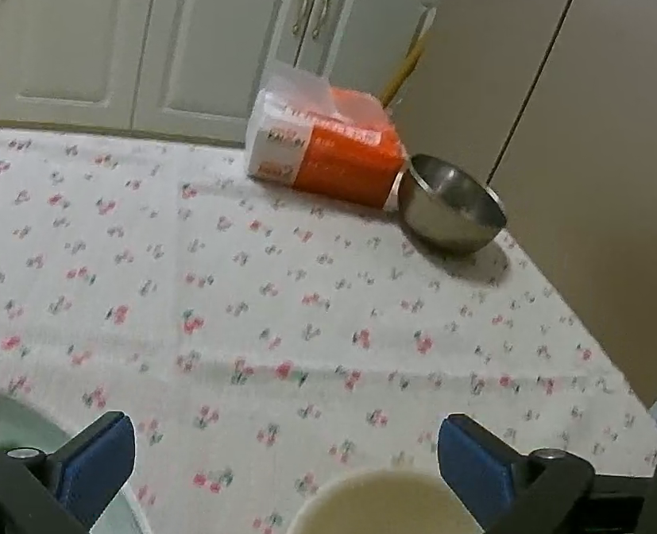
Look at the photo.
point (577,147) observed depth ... 67.7 cm
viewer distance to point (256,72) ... 131.8 cm
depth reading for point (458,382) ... 33.1 cm
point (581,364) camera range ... 38.4 cm
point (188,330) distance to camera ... 30.0 cm
